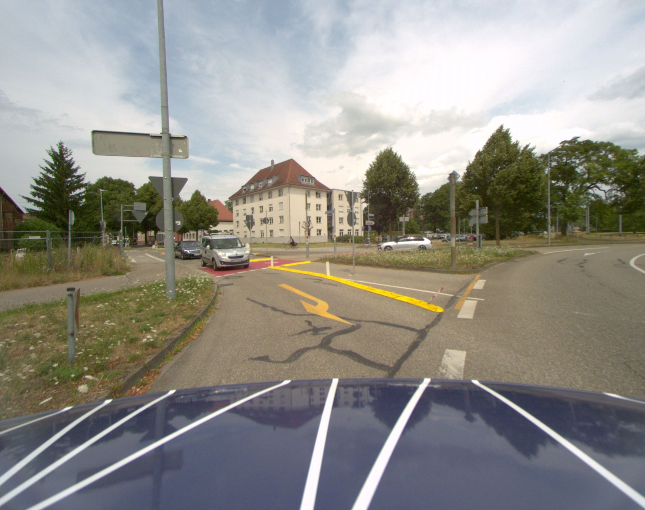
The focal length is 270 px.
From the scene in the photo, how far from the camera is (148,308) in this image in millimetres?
6698

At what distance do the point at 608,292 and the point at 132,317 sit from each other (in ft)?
38.0

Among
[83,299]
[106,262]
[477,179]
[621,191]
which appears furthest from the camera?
[621,191]

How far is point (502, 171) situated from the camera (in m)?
24.8

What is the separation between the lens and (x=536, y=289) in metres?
7.71

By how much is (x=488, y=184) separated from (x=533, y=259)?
38.8ft

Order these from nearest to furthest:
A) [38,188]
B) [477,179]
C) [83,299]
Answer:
[83,299] → [477,179] → [38,188]

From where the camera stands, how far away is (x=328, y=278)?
10.1 m

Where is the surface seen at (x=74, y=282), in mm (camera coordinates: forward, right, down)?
(11132, -9600, 1033)

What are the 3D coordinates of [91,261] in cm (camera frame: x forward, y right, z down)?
(1196, -967, 24)

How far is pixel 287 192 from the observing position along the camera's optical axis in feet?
174

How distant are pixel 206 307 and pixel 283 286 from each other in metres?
3.32

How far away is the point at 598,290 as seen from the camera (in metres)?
7.09

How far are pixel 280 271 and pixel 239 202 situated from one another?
59029 millimetres

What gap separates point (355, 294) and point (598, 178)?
135ft

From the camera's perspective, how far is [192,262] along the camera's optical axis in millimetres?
20495

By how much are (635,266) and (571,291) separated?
814 cm

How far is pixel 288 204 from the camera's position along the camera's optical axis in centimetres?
5333

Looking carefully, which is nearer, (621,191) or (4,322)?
(4,322)

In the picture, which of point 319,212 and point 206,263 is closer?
point 206,263

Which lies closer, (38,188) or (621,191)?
(621,191)

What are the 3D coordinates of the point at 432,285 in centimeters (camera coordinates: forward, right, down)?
(899, 372, 102)

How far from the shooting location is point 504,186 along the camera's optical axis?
2350 cm
